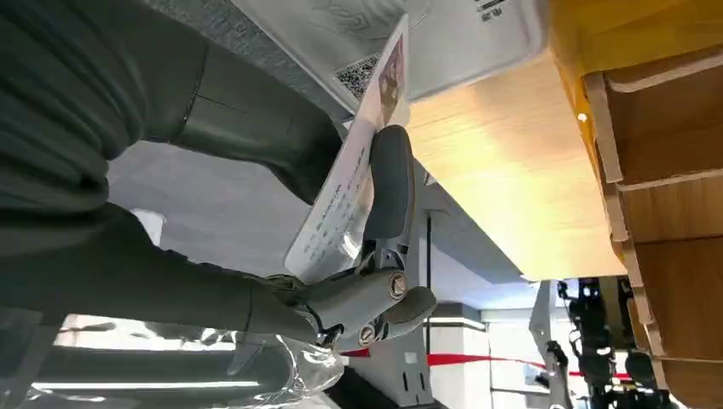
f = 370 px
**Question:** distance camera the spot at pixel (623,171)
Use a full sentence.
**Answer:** From where the picture was taken, the spot at pixel (623,171) is about 4.1 in away.

